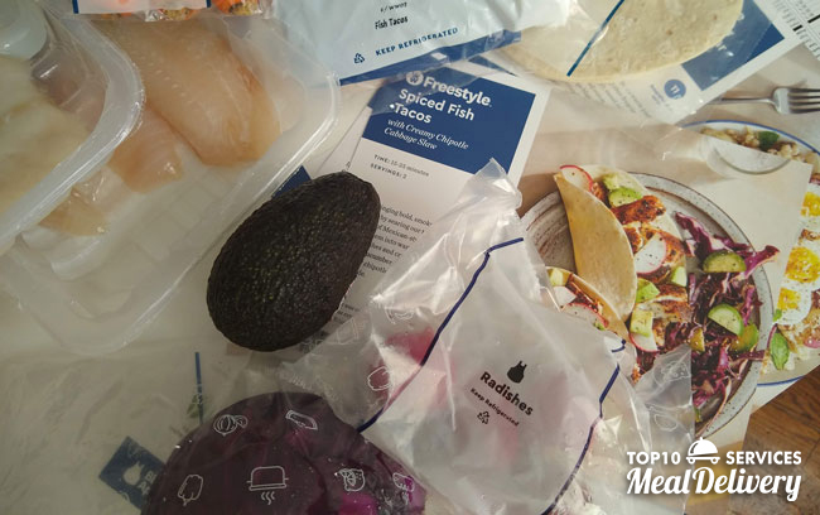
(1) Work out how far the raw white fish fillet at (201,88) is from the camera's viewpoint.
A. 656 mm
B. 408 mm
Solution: B
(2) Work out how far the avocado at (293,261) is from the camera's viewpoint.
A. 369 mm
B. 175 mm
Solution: A
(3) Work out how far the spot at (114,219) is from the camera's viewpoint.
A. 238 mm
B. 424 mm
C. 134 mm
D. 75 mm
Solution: B
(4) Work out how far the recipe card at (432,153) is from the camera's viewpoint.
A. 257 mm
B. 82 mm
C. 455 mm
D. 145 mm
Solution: C
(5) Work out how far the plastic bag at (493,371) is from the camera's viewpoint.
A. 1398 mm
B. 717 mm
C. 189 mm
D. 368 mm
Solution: D
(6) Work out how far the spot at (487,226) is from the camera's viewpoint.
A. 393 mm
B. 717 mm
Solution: A
